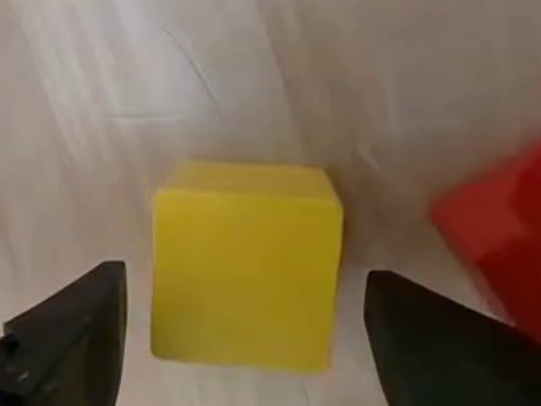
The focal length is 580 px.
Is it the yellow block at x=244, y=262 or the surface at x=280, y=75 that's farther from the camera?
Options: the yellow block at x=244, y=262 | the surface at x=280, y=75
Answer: the surface at x=280, y=75
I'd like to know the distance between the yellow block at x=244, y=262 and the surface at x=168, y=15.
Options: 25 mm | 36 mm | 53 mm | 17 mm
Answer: 53 mm
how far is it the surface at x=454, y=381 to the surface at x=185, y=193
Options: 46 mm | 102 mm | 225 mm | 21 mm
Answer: 46 mm
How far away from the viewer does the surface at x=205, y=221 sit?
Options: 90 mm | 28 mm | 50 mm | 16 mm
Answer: 90 mm
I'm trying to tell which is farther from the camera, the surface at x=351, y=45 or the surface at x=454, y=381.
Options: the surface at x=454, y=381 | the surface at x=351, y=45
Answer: the surface at x=351, y=45
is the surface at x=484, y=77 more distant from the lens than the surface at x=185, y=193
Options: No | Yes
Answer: Yes
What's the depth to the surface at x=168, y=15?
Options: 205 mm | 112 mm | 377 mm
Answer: 112 mm
